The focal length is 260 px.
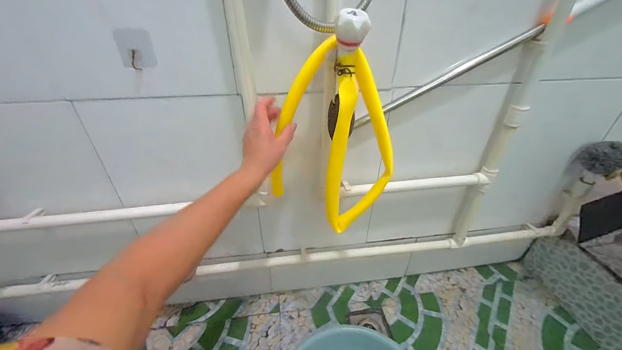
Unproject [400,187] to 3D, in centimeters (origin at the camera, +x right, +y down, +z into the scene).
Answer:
(23.0, 3.1, 67.8)

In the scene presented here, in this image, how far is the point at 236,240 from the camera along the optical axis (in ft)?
2.416

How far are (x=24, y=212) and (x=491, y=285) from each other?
1.303 metres

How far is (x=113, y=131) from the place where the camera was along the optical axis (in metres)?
0.548

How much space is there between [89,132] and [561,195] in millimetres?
1217

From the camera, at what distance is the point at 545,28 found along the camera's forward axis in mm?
486

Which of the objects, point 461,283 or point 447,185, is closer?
point 447,185

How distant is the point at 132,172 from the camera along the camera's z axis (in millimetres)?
607

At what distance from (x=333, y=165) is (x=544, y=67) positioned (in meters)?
0.699

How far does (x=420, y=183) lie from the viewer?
67.3 cm

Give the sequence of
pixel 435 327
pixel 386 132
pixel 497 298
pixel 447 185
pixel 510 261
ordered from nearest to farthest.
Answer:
1. pixel 386 132
2. pixel 447 185
3. pixel 435 327
4. pixel 497 298
5. pixel 510 261

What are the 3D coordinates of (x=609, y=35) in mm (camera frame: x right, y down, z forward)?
(682, -320, 606)

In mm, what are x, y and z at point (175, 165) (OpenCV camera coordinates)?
(-345, -24, 671)

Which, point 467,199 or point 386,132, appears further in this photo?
point 467,199

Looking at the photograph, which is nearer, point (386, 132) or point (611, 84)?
point (386, 132)

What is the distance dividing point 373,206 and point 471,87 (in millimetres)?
353

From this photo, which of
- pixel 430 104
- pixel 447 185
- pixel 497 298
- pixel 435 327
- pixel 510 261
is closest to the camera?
pixel 430 104

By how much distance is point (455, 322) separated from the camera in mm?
790

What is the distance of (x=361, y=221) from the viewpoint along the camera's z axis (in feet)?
2.388

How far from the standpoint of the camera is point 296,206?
25.60 inches

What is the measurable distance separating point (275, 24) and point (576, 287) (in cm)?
108.2

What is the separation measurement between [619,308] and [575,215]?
0.246 m

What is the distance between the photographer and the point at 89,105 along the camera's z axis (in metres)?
0.490
